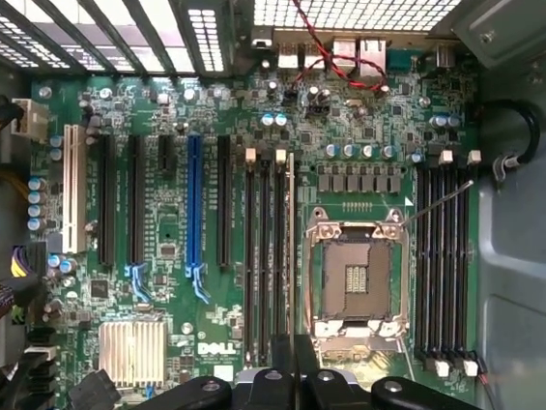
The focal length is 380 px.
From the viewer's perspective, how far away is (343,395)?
0.091m

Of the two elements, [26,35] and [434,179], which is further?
[434,179]

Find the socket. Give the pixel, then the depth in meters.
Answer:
(359,278), 0.277 meters

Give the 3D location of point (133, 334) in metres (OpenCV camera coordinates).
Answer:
(-0.096, 0.089, 0.259)

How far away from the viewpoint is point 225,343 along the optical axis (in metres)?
0.270

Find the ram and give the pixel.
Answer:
[290, 248]

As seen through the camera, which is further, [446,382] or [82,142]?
[446,382]

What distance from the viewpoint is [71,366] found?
0.262 m

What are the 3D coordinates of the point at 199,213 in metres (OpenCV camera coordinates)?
(-0.051, 0.006, 0.263)

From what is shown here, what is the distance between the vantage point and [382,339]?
27.1 cm

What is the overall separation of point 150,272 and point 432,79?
247 millimetres

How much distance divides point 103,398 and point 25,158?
0.169m

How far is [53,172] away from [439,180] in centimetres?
27.2

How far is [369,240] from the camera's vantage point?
0.905 ft

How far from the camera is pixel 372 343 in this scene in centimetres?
26.9

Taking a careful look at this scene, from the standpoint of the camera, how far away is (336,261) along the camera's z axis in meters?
0.274

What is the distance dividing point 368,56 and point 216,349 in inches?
8.84

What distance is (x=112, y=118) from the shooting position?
0.865 feet
